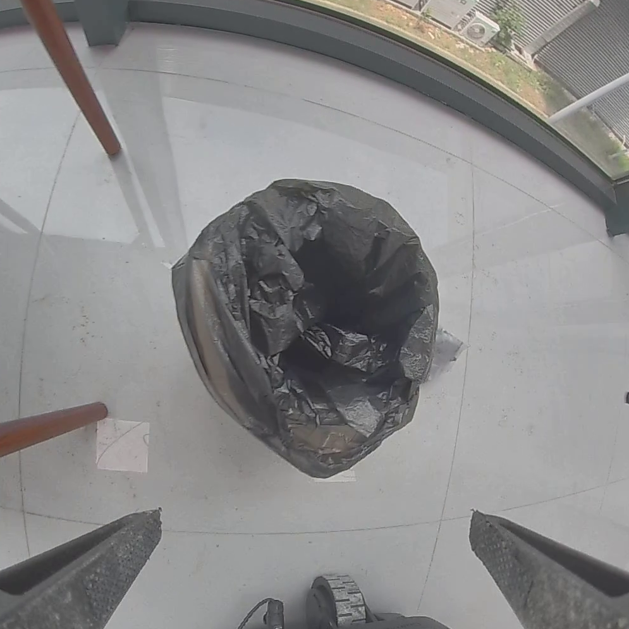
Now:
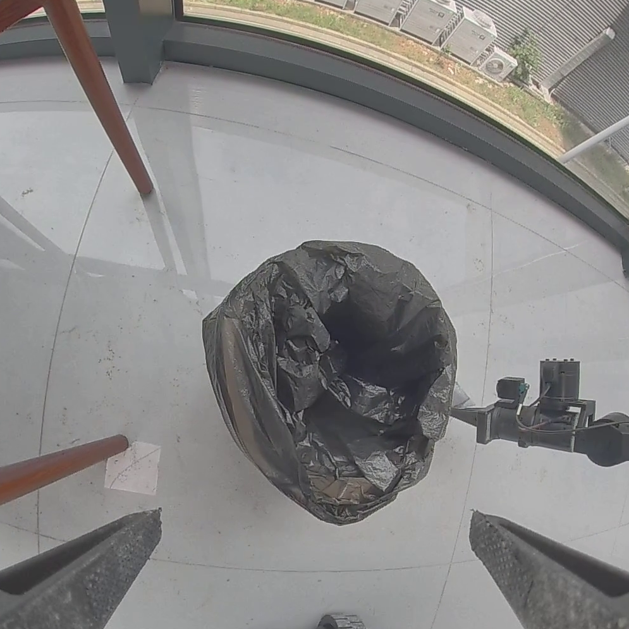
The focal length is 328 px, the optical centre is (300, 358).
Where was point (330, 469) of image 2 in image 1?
[311, 416]
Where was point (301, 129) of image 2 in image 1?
[274, 83]
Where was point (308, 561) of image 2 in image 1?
[297, 522]
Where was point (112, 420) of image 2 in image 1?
[90, 388]
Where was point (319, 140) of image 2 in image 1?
[293, 94]
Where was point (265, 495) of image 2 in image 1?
[250, 457]
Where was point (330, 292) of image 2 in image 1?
[302, 229]
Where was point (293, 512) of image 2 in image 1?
[278, 471]
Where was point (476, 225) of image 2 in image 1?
[457, 179]
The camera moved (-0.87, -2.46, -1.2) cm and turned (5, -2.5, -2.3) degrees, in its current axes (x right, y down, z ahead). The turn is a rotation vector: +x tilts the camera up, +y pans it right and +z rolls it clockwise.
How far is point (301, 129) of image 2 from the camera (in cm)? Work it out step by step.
Match in image 1: (274, 83)
Lens distortion: too large to triangulate
Depth: about 56.0 cm
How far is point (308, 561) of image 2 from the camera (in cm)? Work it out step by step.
Match in image 1: (297, 522)
Lens distortion: too large to triangulate
Depth: about 52.6 cm
